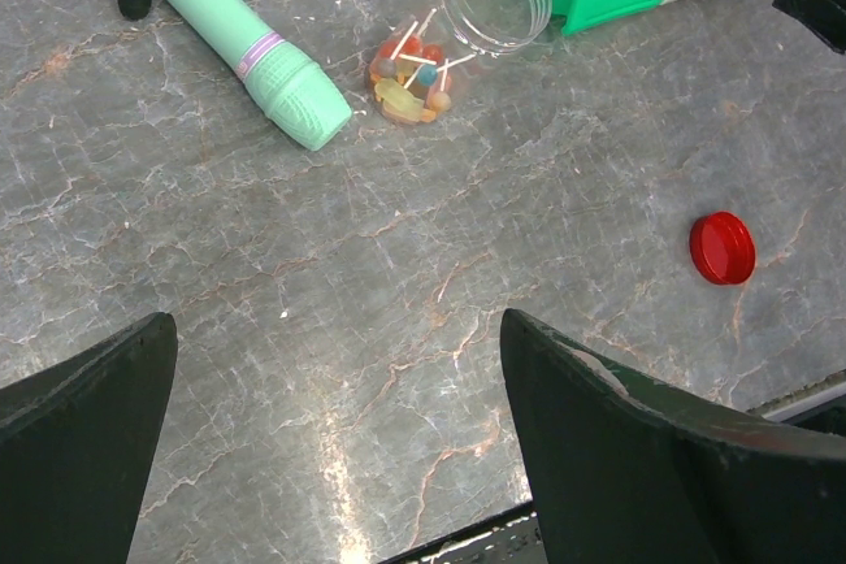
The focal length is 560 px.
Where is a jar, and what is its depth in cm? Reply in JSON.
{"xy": [485, 14], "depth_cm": 30.0}
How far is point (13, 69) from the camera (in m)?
0.318
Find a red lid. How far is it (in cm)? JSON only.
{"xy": [721, 246], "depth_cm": 48.4}
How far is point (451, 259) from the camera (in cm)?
39.6
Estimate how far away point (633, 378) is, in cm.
9.6
